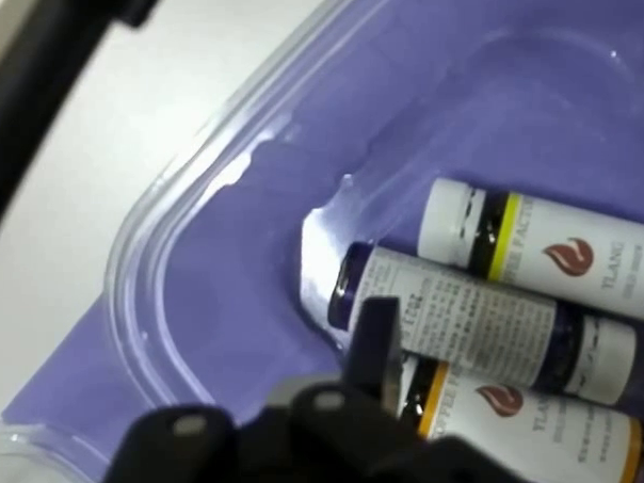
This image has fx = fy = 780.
<question>Which of these is closer to the viewer: the orange-banded bottle @ (x=540, y=436) or the spot at (x=77, y=149)? Format: JSON</question>
<answer>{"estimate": "orange-banded bottle @ (x=540, y=436)"}</answer>
<question>Which of the two, the spot at (x=454, y=61) or the spot at (x=393, y=449), is further from the camera? Format: JSON</question>
<answer>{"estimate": "spot at (x=454, y=61)"}</answer>
<question>Depth estimate for the spot at (x=597, y=250), please. Use centimetres. Format: JSON</question>
<answer>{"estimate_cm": 18.6}</answer>
<question>How much further from the camera does the spot at (x=358, y=14) appear to be than the yellow-banded bottle @ (x=607, y=264) (centimetres)? Format: JSON</question>
<answer>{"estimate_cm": 3.1}</answer>
<question>How far back from the lens is the spot at (x=272, y=156) (centimetres)? Format: JSON</question>
<answer>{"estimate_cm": 22.6}</answer>
<question>Work out how far the yellow-banded bottle @ (x=607, y=264) is from the orange-banded bottle @ (x=540, y=436). Use centimetres. Format: JSON</question>
<answer>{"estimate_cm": 4.7}</answer>
<question>Camera distance of the spot at (x=463, y=119) (centimetres)? Format: JSON</question>
<answer>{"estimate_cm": 21.2}</answer>
